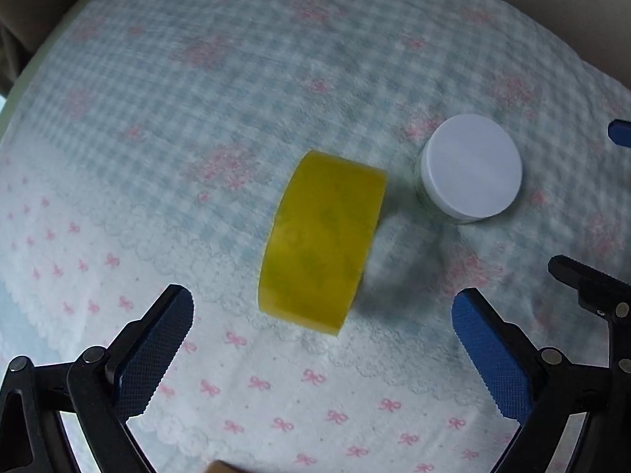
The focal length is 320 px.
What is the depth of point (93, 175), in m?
0.245
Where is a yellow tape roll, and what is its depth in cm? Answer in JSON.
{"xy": [321, 240], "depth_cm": 13.2}
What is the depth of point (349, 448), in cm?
18.8
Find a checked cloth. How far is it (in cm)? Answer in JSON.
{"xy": [272, 66], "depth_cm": 25.1}
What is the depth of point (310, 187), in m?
0.140
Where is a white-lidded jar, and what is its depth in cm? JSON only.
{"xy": [472, 173], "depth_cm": 18.1}
